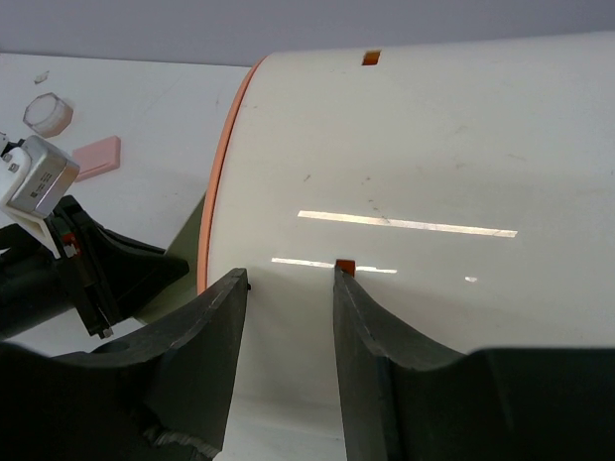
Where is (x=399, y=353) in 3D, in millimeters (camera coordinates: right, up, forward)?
(17, -23, 73)

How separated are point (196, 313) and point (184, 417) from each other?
0.091ft

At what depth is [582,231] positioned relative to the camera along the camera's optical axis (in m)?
0.124

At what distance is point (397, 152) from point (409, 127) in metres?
0.011

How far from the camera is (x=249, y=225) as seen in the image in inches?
5.77

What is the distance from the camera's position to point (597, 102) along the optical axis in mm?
133

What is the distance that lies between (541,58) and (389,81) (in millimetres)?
56

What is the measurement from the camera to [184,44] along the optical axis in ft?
1.836

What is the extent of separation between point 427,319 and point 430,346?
0.182 feet

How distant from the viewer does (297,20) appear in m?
0.456

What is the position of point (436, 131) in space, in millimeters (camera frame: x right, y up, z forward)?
(47, 36, 140)

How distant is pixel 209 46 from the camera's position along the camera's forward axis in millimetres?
546

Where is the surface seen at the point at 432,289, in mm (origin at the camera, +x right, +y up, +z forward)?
(42, -20, 131)

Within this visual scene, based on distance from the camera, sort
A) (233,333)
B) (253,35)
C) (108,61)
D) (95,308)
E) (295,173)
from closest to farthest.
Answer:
(233,333) < (295,173) < (95,308) < (253,35) < (108,61)

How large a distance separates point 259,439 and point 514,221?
31.8 cm

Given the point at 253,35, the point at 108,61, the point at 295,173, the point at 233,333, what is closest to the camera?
the point at 233,333

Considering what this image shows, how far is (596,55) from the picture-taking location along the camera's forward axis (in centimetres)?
14.3

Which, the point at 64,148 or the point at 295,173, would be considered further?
the point at 64,148

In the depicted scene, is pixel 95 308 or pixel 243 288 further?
pixel 95 308

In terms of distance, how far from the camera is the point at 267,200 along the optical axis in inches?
5.77

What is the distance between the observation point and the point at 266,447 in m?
0.348

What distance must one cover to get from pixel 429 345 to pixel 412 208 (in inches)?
2.55

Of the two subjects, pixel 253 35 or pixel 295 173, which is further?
pixel 253 35
